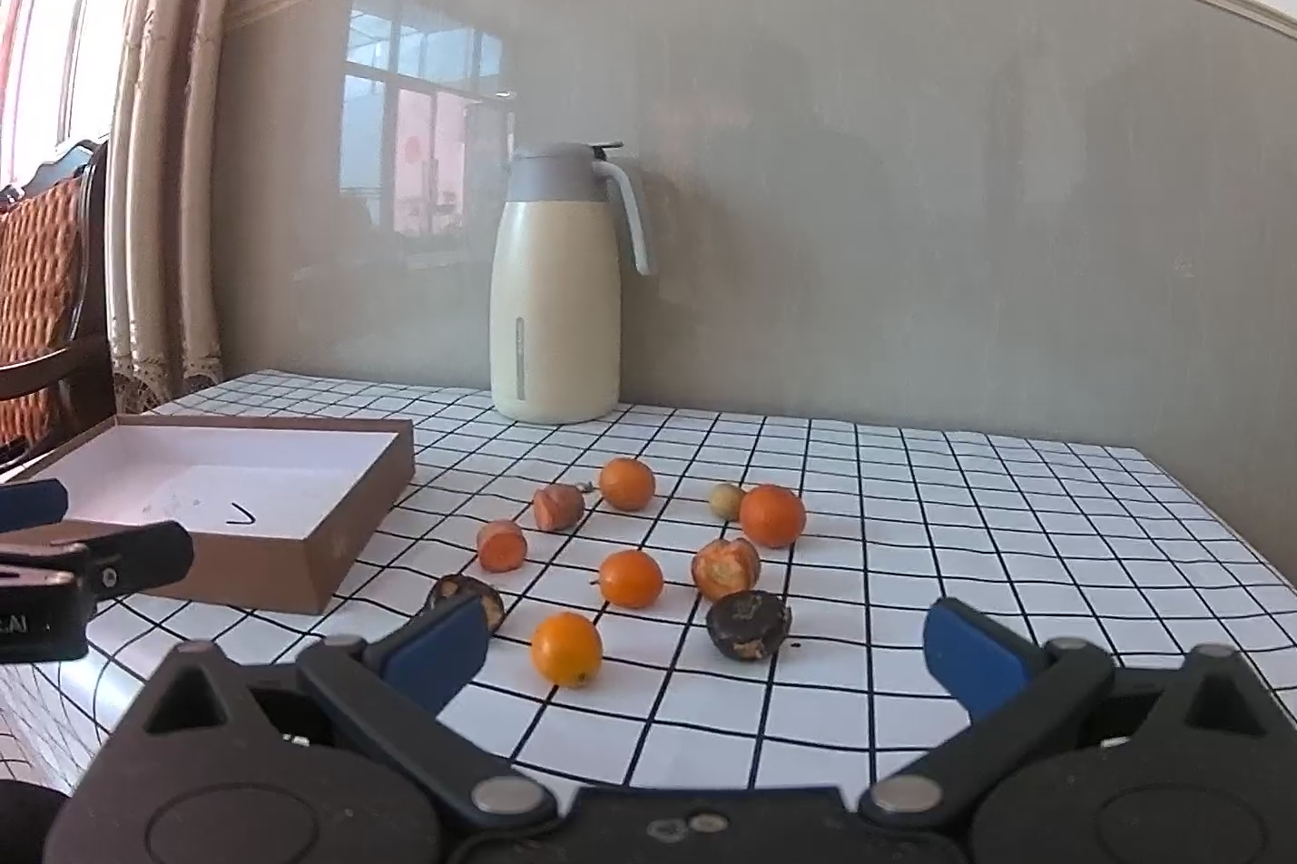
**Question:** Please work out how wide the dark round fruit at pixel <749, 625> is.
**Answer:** 4.0 cm

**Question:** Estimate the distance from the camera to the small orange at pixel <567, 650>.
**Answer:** 28.5 cm

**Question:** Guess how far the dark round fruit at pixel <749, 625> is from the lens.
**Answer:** 31.3 cm

